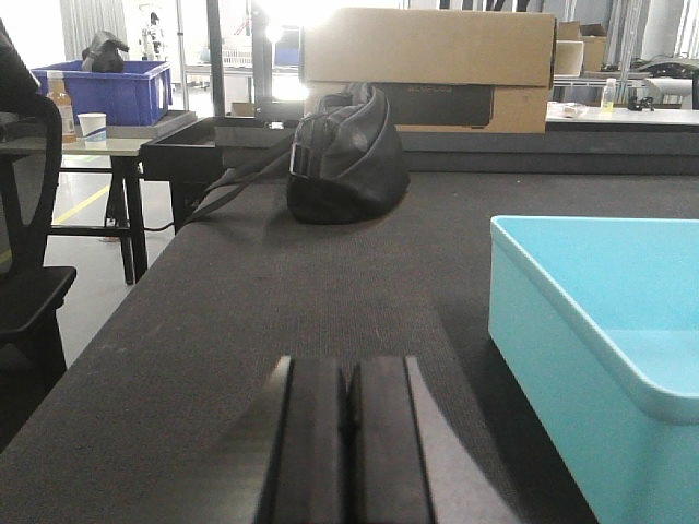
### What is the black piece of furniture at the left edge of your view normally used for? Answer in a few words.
Sitting on

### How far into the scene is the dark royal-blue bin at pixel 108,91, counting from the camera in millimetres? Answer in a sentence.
In this image, the depth of the dark royal-blue bin at pixel 108,91 is roughly 1765 millimetres.

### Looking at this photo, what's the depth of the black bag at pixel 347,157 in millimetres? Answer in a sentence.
The black bag at pixel 347,157 is at a depth of 770 millimetres.

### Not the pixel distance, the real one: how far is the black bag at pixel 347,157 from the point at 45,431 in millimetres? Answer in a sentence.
The black bag at pixel 347,157 and the point at 45,431 sit about 528 millimetres from each other.

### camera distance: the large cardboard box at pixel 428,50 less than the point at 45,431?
No.

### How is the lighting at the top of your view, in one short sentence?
It is very bright, with overexposed glare near the top centre.

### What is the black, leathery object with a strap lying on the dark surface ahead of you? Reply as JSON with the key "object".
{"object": "bag"}

